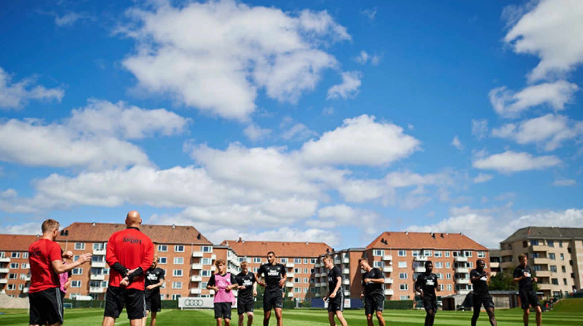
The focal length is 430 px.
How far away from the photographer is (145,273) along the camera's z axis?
22.7ft

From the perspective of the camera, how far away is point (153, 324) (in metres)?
12.6

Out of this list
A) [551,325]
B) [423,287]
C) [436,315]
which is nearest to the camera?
[423,287]

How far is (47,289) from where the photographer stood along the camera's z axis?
6.83 m

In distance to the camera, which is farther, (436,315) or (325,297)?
(436,315)

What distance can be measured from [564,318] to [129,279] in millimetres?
29196

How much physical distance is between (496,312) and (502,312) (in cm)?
131

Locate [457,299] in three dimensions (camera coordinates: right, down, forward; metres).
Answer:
(24.34, 20.24, 63.46)

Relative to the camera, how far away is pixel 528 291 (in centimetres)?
1307

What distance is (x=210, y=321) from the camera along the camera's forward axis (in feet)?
77.8

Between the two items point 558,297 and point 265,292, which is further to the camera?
point 558,297

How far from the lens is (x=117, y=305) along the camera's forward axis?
6.68 metres

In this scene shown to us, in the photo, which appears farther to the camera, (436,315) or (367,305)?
(436,315)

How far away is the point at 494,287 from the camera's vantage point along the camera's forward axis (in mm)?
75518

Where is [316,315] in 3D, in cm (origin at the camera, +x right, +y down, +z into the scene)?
(224, 1386, 3884)

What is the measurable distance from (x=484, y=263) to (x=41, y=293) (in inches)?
475

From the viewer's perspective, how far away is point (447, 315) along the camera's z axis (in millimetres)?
35456

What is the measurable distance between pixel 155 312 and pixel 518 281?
37.1 feet

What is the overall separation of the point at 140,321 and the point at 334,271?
231 inches

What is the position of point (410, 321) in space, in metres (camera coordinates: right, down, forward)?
(6.83, 9.18, 24.80)

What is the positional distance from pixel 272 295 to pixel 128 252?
5742 mm

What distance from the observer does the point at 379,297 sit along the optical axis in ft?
39.1

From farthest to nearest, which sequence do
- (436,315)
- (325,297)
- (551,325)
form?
(436,315) → (551,325) → (325,297)
